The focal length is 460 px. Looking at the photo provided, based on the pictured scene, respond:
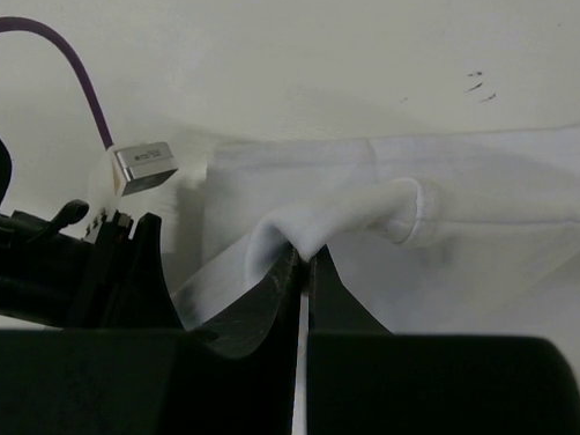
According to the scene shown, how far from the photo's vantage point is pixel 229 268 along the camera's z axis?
34.4 centimetres

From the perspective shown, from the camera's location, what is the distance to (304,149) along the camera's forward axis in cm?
36.5

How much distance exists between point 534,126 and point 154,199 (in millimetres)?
315

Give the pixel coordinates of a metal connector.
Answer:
(145, 161)

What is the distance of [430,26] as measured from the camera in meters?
0.36

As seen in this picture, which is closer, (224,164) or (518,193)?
(518,193)

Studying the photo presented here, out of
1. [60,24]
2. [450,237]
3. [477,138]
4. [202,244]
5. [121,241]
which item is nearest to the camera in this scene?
[450,237]

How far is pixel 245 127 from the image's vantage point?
391mm

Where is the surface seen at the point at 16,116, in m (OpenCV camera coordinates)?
(-0.276, -0.103, 0.473)

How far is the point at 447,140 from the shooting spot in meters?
0.33

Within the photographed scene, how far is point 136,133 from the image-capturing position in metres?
0.42

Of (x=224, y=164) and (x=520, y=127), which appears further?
(x=224, y=164)

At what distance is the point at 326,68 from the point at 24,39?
336 mm

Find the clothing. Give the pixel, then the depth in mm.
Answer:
(500, 186), 304 mm

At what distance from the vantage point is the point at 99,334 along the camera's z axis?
3.7 cm

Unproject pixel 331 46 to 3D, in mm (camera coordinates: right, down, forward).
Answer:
(35, -146, 380)

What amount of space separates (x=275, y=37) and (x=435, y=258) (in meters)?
0.24

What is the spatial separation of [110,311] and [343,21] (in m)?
0.29

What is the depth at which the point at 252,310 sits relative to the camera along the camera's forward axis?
92mm
